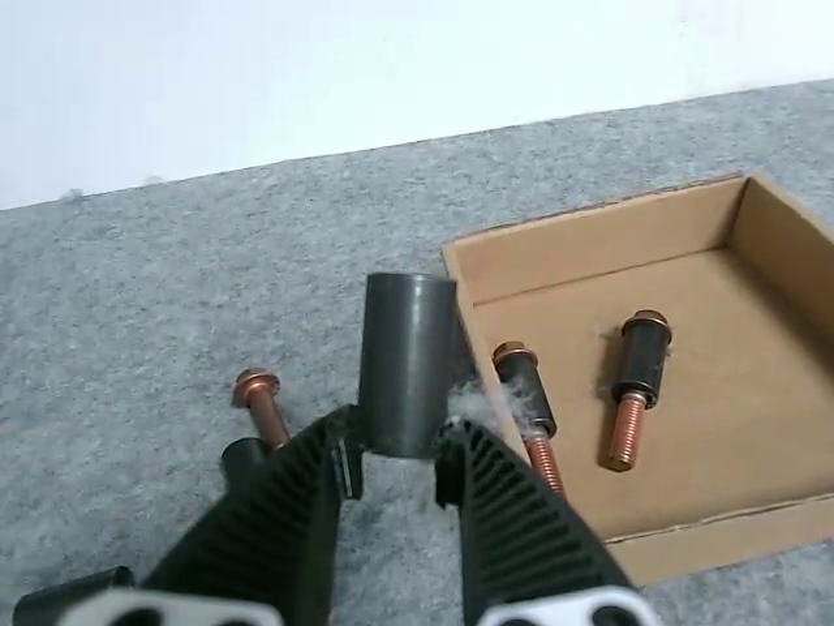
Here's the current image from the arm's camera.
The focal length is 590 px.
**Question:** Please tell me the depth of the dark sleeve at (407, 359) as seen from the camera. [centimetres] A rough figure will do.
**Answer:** Roughly 13 centimetres

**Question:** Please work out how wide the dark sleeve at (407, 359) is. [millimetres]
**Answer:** Roughly 20 millimetres

